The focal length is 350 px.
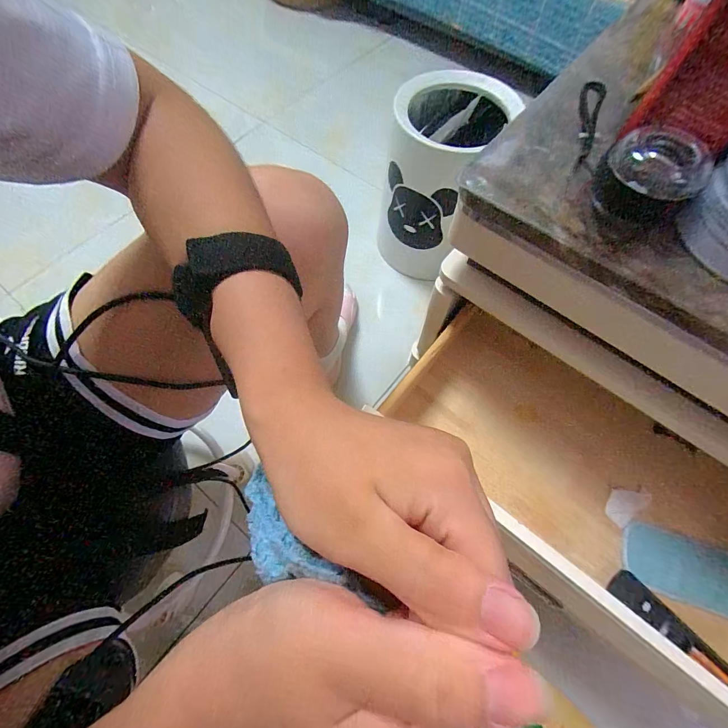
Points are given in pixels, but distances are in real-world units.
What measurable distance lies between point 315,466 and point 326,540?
24 millimetres

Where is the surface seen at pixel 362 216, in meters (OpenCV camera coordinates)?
(-0.003, -0.314, 0.750)

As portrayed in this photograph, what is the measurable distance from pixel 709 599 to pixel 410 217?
705 mm

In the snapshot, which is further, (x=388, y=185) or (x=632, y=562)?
(x=388, y=185)

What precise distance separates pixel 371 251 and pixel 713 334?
0.631m

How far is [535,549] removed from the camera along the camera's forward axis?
34.3 centimetres

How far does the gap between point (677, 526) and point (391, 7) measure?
1654mm

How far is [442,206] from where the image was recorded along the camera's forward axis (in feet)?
2.098

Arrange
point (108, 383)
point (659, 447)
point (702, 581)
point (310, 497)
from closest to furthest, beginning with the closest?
point (310, 497) < point (108, 383) < point (702, 581) < point (659, 447)

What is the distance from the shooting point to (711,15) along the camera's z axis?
0.226 meters

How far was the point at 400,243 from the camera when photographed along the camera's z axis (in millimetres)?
750

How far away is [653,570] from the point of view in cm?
43.8

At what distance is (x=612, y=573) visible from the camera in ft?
1.428

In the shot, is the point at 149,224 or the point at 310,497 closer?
the point at 310,497

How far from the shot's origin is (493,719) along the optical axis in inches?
3.50

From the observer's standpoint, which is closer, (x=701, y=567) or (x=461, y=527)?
(x=461, y=527)

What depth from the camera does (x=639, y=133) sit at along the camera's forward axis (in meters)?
0.255

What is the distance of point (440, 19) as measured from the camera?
110.4 centimetres

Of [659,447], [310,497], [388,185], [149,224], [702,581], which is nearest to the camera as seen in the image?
[310,497]

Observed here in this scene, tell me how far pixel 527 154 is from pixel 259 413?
339mm

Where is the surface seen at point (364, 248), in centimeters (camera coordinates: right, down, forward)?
(0.1, -26.2, 79.9)

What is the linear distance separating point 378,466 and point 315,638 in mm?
53

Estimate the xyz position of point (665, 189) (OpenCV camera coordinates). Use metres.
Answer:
(0.215, -0.125, 0.252)
